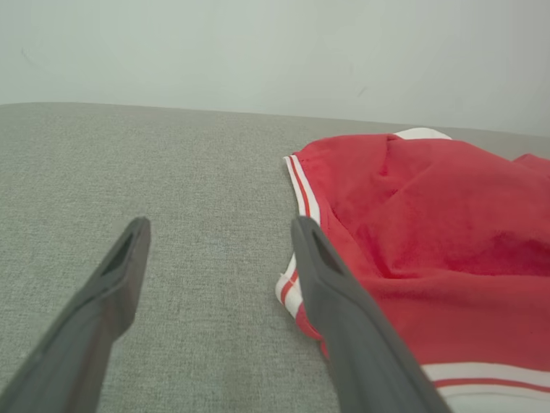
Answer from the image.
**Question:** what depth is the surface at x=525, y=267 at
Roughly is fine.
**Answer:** About 23 centimeters.

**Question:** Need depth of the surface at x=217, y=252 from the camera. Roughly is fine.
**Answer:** Roughly 23 centimeters from the viewpoint.

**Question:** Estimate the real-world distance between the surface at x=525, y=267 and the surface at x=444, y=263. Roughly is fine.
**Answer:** Approximately 4 centimeters.

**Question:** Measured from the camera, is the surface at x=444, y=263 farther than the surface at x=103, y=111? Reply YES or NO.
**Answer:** NO

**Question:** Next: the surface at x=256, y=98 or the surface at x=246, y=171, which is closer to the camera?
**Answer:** The surface at x=246, y=171.

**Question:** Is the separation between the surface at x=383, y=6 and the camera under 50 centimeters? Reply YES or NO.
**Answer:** NO

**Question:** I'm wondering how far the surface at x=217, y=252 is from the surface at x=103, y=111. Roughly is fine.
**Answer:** Around 29 centimeters.

